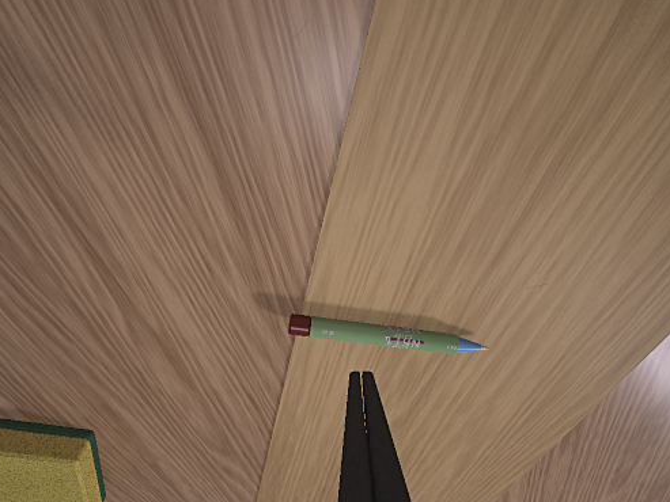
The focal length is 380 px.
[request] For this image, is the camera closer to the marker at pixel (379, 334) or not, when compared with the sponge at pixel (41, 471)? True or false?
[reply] True.
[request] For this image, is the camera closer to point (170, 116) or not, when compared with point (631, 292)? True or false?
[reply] True.
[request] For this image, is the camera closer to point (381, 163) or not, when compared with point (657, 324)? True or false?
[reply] True.
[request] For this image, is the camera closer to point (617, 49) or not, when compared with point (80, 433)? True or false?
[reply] True.
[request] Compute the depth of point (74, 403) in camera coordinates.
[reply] About 243 millimetres.
